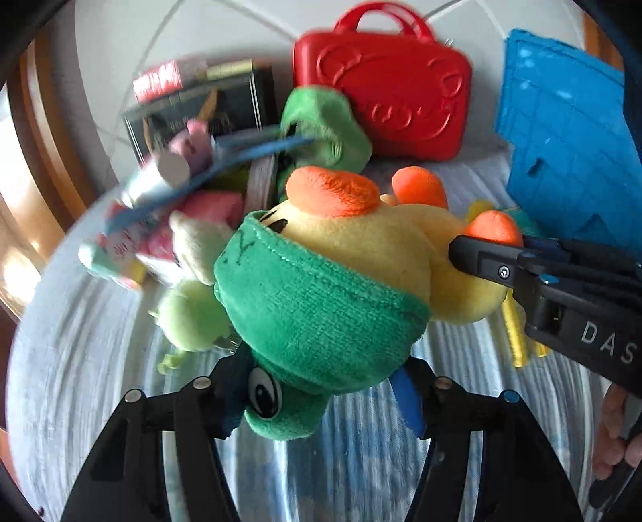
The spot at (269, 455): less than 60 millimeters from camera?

No

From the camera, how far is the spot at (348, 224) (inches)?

3.6 inches

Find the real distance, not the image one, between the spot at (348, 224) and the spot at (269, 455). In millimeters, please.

167 millimeters

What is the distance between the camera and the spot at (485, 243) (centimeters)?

9.5 centimeters

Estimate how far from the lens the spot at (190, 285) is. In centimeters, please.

18.0 centimeters

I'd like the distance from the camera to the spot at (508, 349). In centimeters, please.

17.5 centimeters

